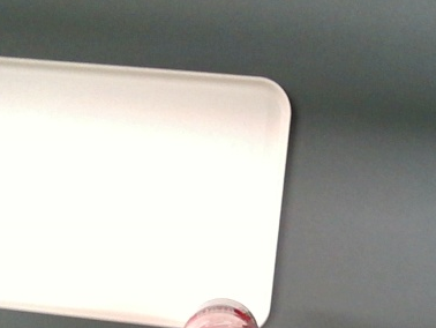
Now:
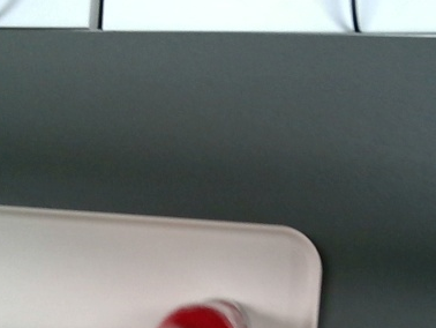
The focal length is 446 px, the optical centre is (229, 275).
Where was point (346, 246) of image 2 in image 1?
[312, 94]
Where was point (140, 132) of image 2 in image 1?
out of view
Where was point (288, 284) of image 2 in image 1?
[265, 126]
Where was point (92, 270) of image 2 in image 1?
[106, 116]
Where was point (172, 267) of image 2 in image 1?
[172, 112]
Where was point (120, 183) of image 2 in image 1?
[127, 40]
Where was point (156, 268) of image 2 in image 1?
[158, 113]
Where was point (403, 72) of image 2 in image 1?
out of view
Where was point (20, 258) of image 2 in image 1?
[45, 106]
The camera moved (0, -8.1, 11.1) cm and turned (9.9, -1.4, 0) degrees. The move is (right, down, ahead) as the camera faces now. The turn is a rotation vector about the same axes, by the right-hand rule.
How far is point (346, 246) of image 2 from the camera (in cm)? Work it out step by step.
Same point in image 1: (312, 94)
Lens distortion: small
Corrected for the turn = (312, 94) rotated by (-9.9, 1.4, 0) degrees = (319, 178)
Parallax in y = 178 - 246 = -68 px
Pixels from centre = 178 - 275 = -97 px
Depth = (focal length * move down - pixels from centre * move ahead) / parallax = (446 * (-8.1) - (-97) * 11.1) / (-68) = (-3612.6 - (-1076.7)) / (-68) = -2535.9 / (-68) = 37.3 cm
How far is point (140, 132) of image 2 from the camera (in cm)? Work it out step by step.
Same point in image 1: out of view, so can't triangulate
Depth ≈ 38.2 cm
